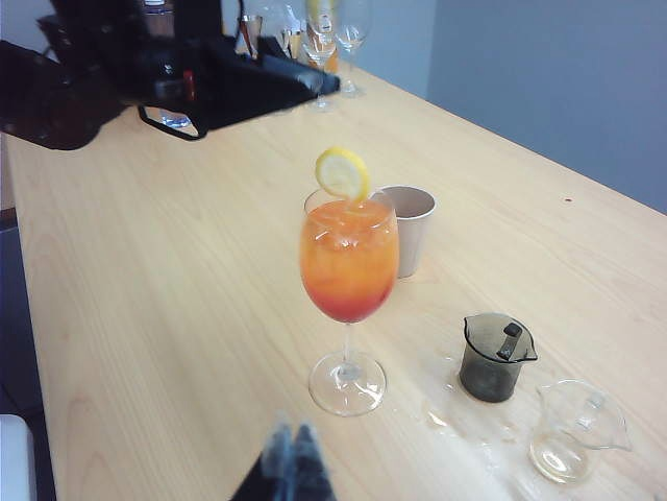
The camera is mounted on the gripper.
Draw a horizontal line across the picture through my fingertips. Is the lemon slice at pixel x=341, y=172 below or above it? Above.
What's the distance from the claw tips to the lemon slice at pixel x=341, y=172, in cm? Roughly 27.1 cm.
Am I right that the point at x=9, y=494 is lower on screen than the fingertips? Yes.
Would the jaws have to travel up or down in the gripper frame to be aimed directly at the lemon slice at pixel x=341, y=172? Down.
